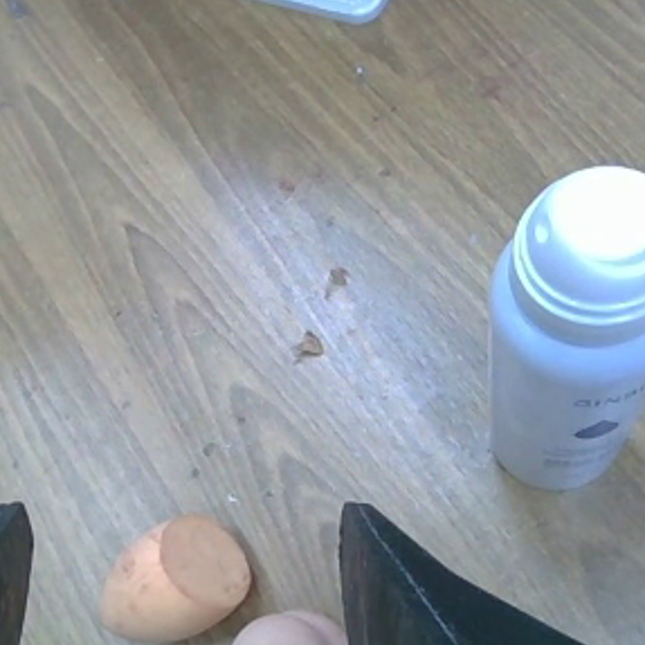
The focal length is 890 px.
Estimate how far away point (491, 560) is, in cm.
30.0
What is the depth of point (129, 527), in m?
0.34
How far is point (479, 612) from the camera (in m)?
0.10
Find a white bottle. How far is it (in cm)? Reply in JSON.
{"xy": [594, 282], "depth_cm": 16.7}
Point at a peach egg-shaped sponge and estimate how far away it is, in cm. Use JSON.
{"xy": [183, 574], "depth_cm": 29.3}
